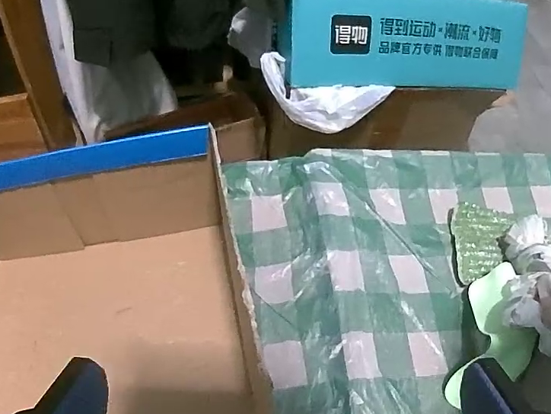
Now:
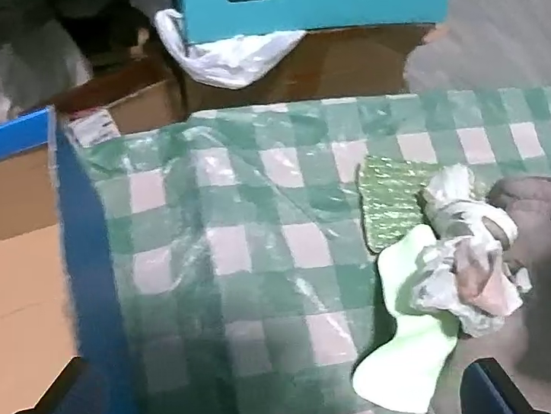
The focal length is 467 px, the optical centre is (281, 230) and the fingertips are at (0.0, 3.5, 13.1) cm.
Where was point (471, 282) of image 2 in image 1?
out of view
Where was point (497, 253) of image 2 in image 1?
out of view
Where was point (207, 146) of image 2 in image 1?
[325, 179]
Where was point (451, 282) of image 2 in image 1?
[536, 307]
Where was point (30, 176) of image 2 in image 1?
[176, 184]
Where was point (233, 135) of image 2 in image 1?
[347, 173]
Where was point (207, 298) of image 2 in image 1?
[326, 310]
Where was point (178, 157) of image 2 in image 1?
[298, 186]
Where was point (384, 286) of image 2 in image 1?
[474, 311]
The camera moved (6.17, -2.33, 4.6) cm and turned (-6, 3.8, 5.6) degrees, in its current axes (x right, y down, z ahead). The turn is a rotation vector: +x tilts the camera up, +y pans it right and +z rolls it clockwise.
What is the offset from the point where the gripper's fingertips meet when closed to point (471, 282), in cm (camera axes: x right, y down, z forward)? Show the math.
In image 1: out of view, so can't triangulate
Depth ≈ 24.3 cm
Right of the camera ≈ 10.6 cm
Down from the camera ≈ 2.8 cm
From the fingertips = (right, down, depth) - fingertips = (10.6, 2.8, 24.3) - (0.0, 3.5, 13.1) = (10.6, -0.7, 11.2) cm
Between the fingers? no
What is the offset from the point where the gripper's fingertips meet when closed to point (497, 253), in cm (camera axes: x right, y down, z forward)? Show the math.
In image 1: out of view, so can't triangulate
Depth ≈ 25.5 cm
Right of the camera ≈ 12.8 cm
Down from the camera ≈ 1.3 cm
From the fingertips = (right, down, depth) - fingertips = (12.8, 1.3, 25.5) - (0.0, 3.5, 13.1) = (12.8, -2.2, 12.4) cm
Between the fingers? no
